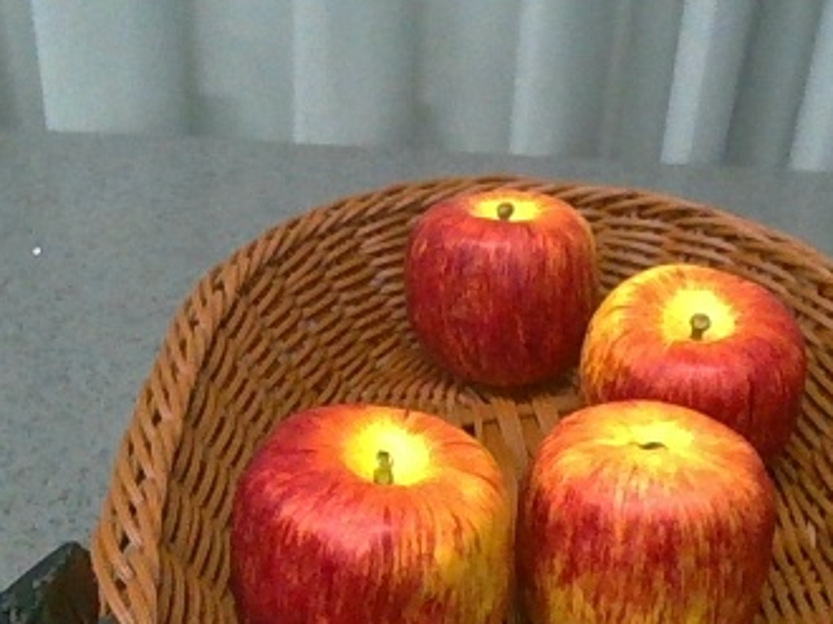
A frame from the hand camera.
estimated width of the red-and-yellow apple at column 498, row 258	68 mm
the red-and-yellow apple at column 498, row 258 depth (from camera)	339 mm
